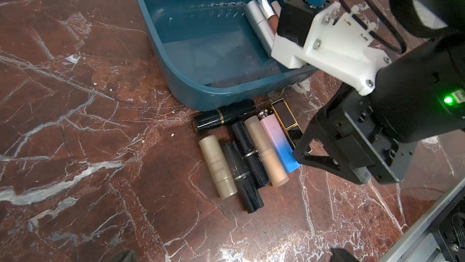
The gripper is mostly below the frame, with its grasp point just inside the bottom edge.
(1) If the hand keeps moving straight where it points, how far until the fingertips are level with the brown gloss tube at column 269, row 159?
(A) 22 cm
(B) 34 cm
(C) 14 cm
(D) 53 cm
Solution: C
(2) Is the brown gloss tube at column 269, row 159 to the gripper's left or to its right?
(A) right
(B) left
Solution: A
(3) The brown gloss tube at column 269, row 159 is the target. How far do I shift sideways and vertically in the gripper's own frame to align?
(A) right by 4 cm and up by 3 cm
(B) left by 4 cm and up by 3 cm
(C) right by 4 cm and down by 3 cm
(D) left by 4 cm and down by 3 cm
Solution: C
